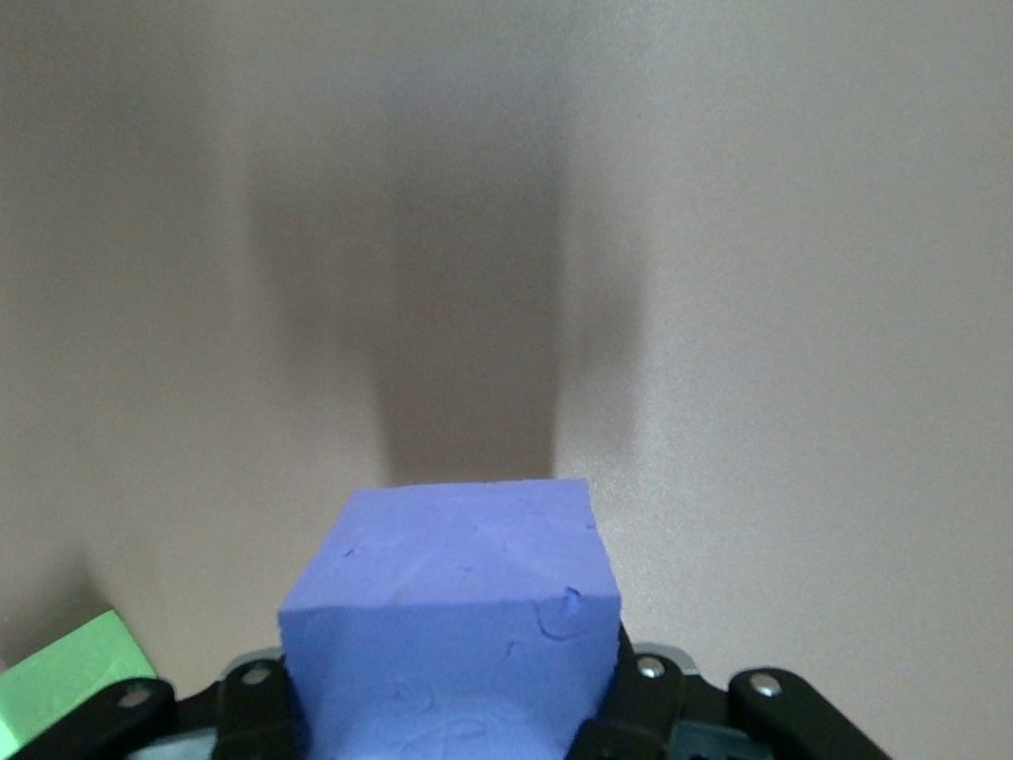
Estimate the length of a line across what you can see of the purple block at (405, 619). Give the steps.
Physical size: about 6.0 cm
Opposite edges: (279, 619), (618, 619)
Size in pixels = 618 - 279 = 339 px
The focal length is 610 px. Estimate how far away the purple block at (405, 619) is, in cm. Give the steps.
Depth = focal length * physical size / size in pixels = 610 * 6.0 / 339 = 10.8 cm
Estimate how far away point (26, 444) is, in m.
0.249
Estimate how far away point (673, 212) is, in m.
0.224
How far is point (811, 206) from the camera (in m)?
0.221
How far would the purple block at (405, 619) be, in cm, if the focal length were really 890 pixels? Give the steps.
Depth = focal length * physical size / size in pixels = 890 * 6.0 / 339 = 15.8 cm
